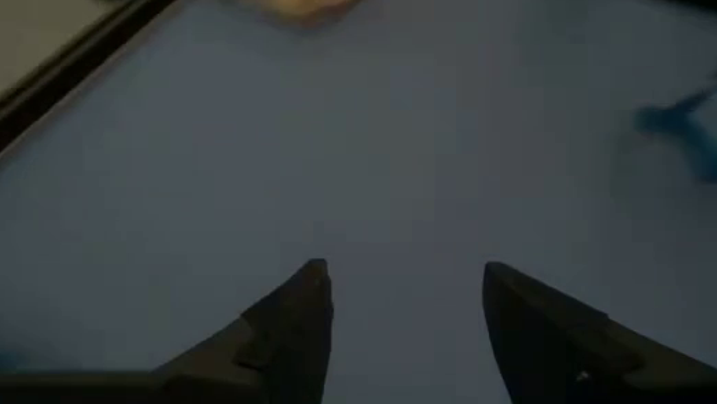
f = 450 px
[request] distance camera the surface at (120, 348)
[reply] ~0.255 m
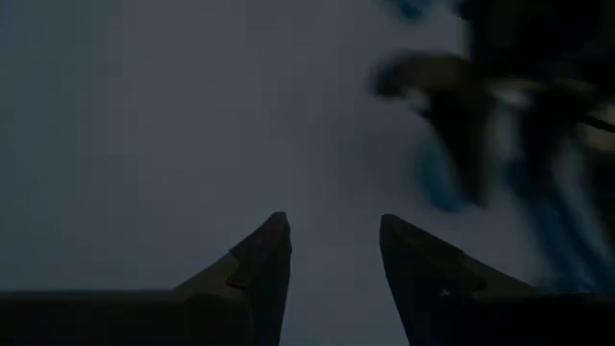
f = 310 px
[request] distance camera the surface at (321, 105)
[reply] ~0.280 m
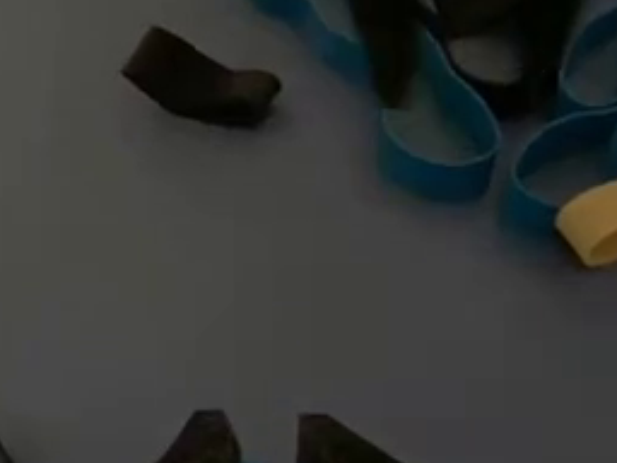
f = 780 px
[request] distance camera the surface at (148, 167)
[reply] ~0.281 m
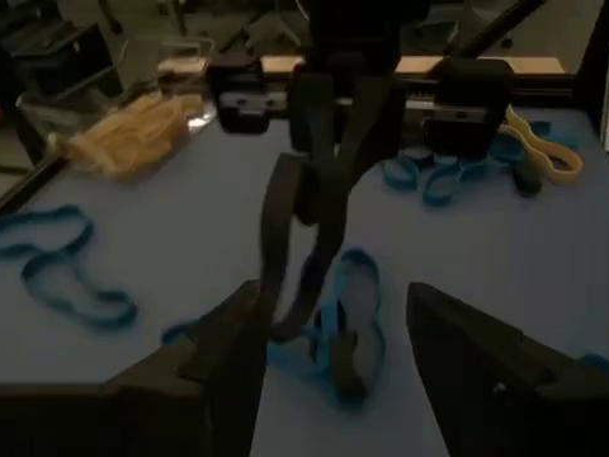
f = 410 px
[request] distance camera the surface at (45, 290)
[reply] ~0.421 m
